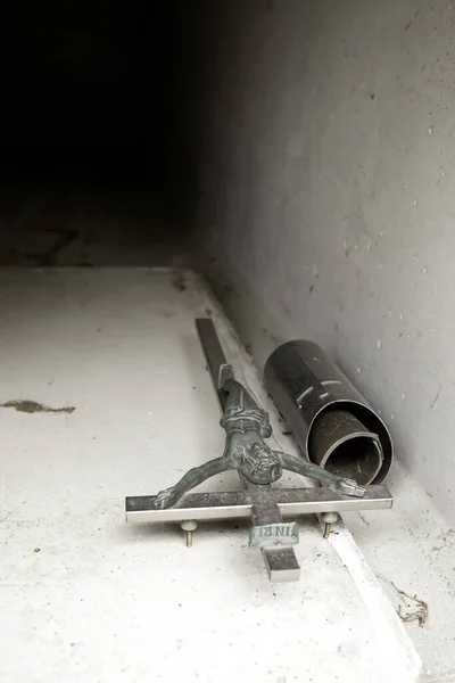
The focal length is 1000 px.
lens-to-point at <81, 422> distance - 0.899 m.
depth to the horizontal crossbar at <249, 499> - 0.720 m.
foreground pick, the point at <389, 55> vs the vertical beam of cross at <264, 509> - The vertical beam of cross at <264, 509>.
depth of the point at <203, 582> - 0.695 m.
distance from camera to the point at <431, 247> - 0.843 m.
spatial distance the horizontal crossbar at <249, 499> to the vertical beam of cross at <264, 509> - 0.016 m.
